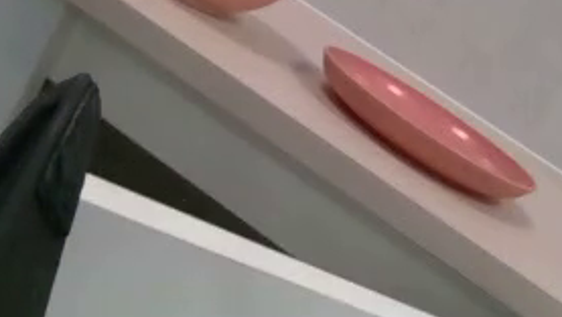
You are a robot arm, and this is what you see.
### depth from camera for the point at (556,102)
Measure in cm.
It's roughly 83.1 centimetres from the lens.

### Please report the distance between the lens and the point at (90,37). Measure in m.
Somewhere near 0.354 metres.

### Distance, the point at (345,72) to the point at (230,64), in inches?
approx 3.6 inches

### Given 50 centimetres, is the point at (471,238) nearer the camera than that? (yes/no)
yes

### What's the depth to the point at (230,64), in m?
I'd say 0.334 metres.

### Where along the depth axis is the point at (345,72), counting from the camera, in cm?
The point at (345,72) sits about 39.8 centimetres away.

